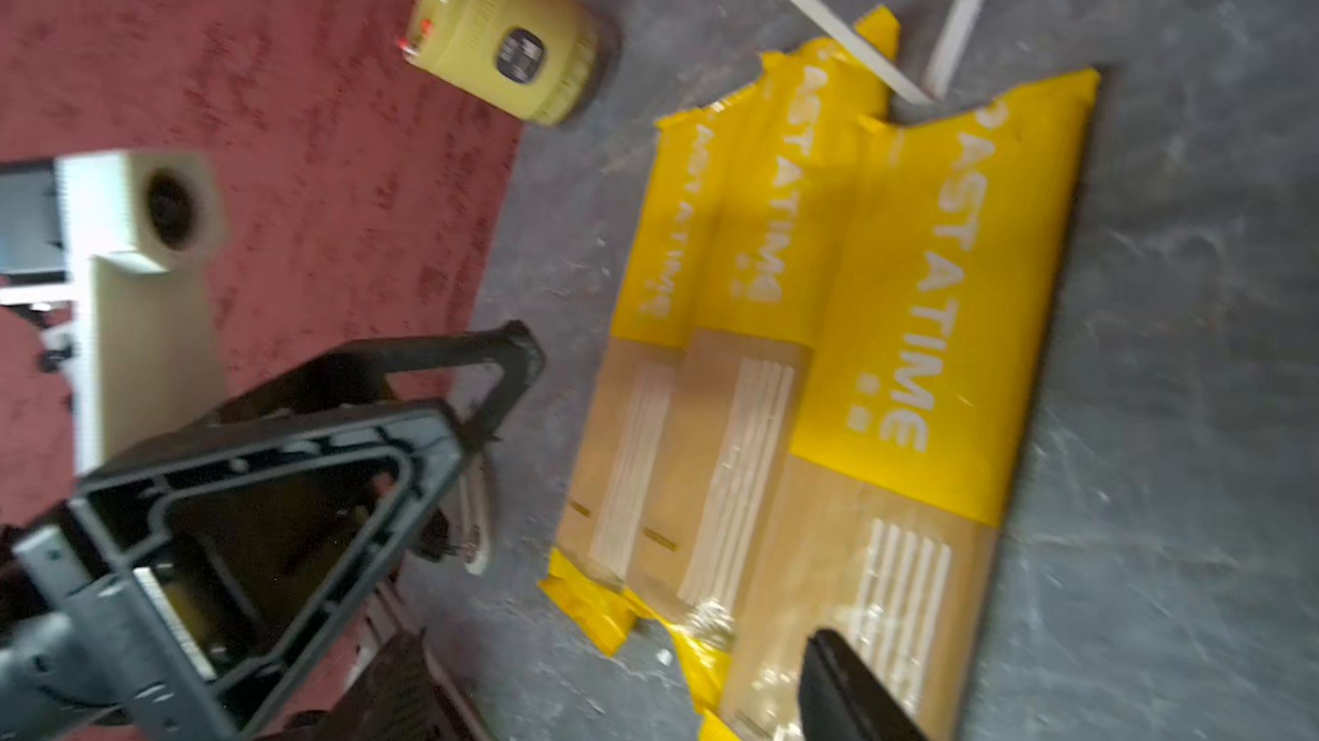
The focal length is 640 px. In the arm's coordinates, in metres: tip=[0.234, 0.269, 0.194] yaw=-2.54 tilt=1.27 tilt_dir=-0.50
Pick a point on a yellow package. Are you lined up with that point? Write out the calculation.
Yellow package: pixel (893, 483)
Going straight down, the gripper lands at: (1129, 709)
Error right in the image ≈ -0.038 m
Error up in the image ≈ 0.066 m
Image right, in the arm's axes = (cos(yaw), sin(yaw)) = (cos(-2.54), sin(-2.54)) = (-0.824, -0.566)
Image up, in the arm's axes = (-sin(yaw), cos(yaw)) = (0.566, -0.824)
Move = error right · image right + error up · image up = -0.038 · (-0.824, -0.566) + 0.066 · (0.566, -0.824) = (0.069, -0.033) m
New position = tip + move = (0.234, 0.269) + (0.069, -0.033) = (0.303, 0.236) m
Distance to move = √(0.069² + (-0.033)²) = 0.076 m
Lined up (within 0.02 m)? 0.076 ≥ 0.02, so no
